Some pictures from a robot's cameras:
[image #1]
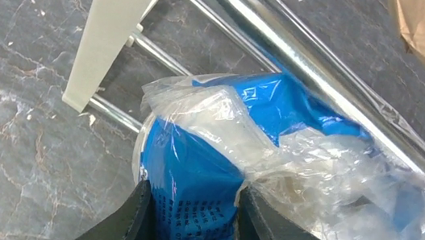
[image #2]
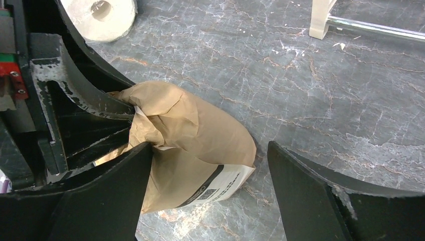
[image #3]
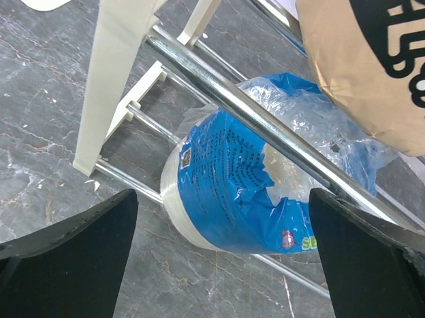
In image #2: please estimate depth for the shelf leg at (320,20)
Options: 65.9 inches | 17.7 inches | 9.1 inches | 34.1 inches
9.1 inches
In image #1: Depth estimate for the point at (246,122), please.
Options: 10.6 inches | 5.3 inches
5.3 inches
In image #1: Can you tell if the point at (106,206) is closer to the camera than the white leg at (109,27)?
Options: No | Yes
No
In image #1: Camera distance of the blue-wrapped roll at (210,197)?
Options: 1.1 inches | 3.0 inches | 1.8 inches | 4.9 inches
4.9 inches
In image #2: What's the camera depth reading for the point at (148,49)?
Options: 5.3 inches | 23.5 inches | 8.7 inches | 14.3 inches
14.3 inches
